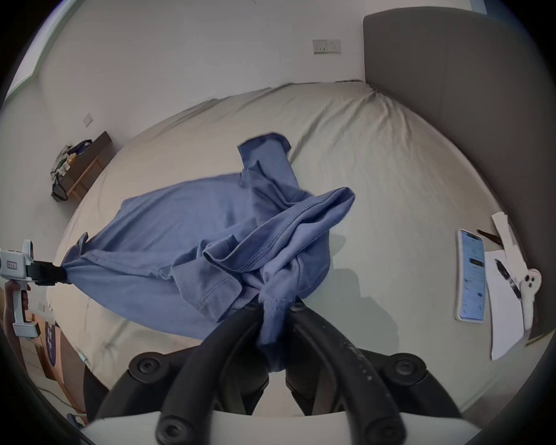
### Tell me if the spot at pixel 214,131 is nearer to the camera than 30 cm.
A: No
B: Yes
A

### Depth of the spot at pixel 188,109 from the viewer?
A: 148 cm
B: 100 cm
B

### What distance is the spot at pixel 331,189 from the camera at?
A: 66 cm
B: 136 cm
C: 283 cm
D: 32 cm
D

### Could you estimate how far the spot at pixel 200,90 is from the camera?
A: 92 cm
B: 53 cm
A

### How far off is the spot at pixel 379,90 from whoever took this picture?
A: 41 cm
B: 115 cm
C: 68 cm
C

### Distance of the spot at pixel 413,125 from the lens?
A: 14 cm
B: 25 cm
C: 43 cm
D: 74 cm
C

